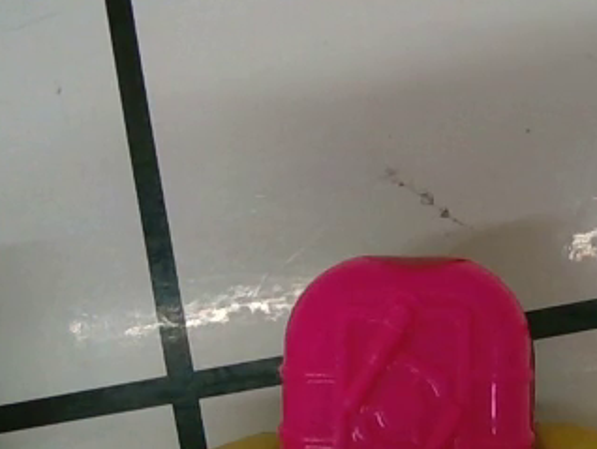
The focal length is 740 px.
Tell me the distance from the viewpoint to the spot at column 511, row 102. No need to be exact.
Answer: 100 mm from the camera.
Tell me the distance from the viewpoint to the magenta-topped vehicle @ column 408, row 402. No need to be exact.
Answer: 68 mm from the camera.
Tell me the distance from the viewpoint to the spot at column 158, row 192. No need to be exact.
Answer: 111 mm from the camera.
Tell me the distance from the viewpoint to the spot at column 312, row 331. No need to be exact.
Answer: 72 mm from the camera.
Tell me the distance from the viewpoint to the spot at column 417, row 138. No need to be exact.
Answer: 103 mm from the camera.
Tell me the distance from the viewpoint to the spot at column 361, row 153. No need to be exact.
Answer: 104 mm from the camera.
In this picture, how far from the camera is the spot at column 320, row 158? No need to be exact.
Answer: I'd estimate 106 mm.
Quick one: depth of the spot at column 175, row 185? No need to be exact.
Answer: I'd say 110 mm.
